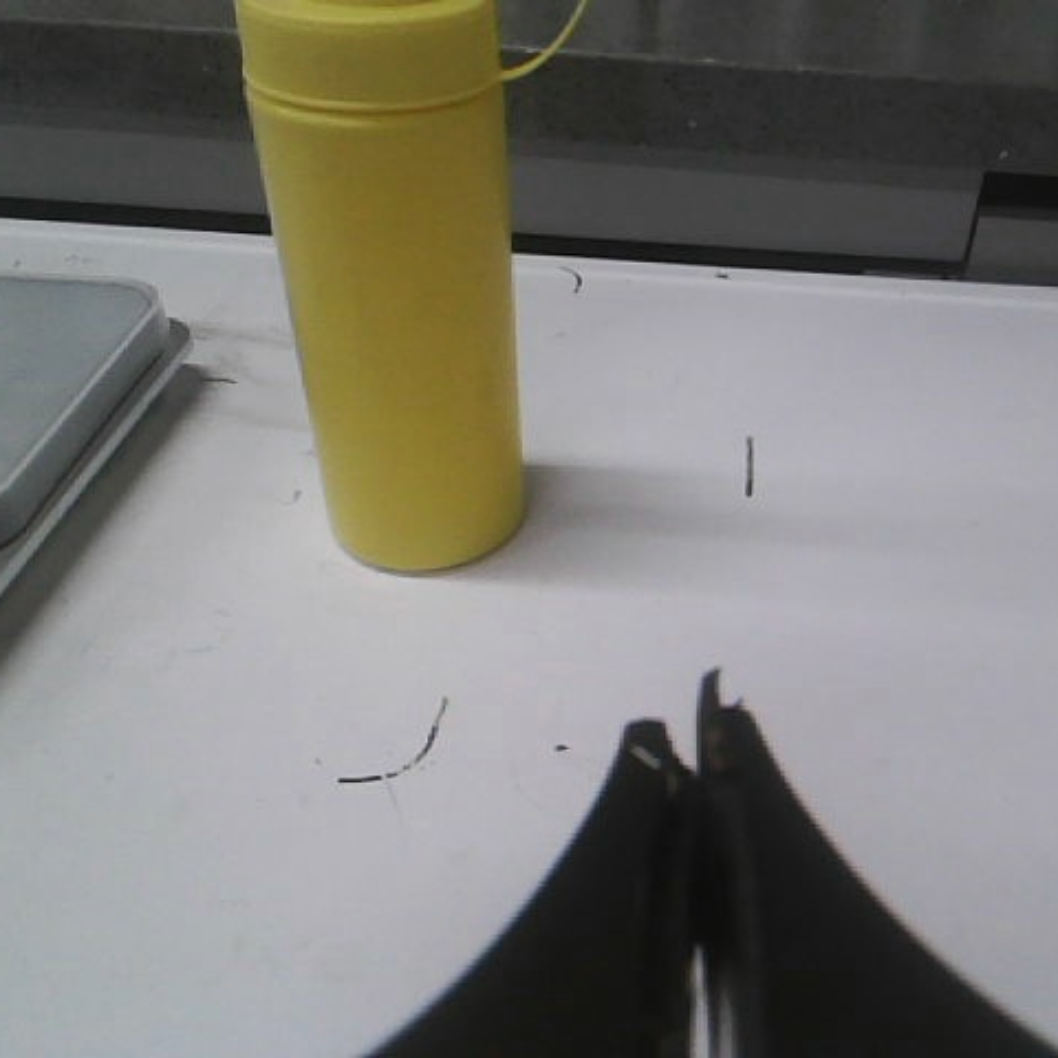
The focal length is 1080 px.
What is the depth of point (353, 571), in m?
0.337
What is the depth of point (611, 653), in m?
0.315
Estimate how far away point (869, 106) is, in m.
0.466
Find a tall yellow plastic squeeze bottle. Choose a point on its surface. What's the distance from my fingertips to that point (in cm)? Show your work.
Where the fingertips would meet: pixel (699, 801), depth ≈ 11.7 cm
Tall yellow plastic squeeze bottle: pixel (373, 93), depth ≈ 24.8 cm
Forward = object depth − fingertip depth = 24.8 − 11.7 = 13.1 cm
Right of the fingertips ≈ -7.1 cm
Down from the fingertips ≈ -12.5 cm
Total distance = √(forward² + right² + down²) = √(13.1² + (-7.1)² + (-12.5)²) = 19.4 cm
